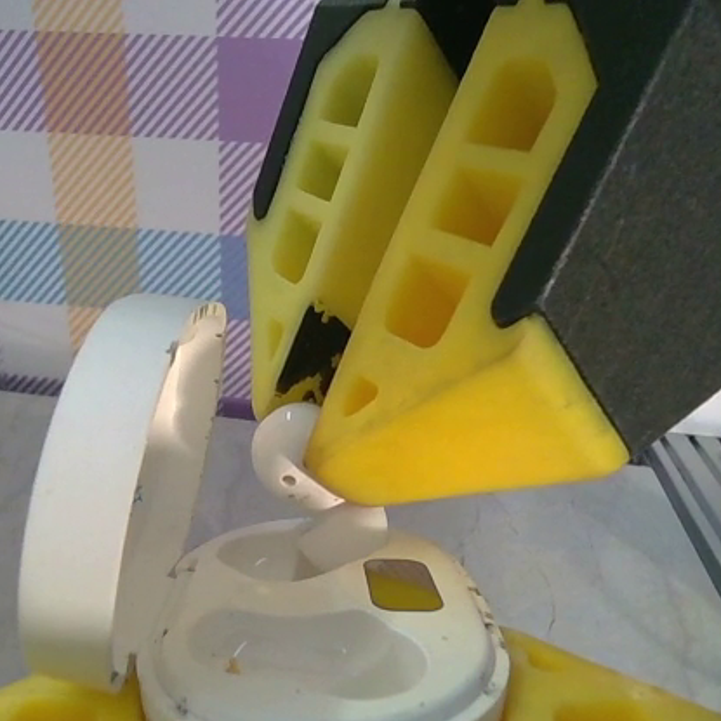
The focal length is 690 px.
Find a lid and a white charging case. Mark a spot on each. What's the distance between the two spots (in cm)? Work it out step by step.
Lid: pixel (124, 457), depth ≈ 5.3 cm
White charging case: pixel (313, 702), depth ≈ 5.9 cm
Offset in the image plane ≈ 2.6 cm
Depth offset = 5.9 - 5.3 = 0.6 cm
Total distance = √(offset in the image plane² + depth offset²) = √(2.6² + 0.6²) = 2.7 cm
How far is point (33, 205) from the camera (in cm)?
70.2
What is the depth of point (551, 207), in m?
0.068
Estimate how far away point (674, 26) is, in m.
0.061
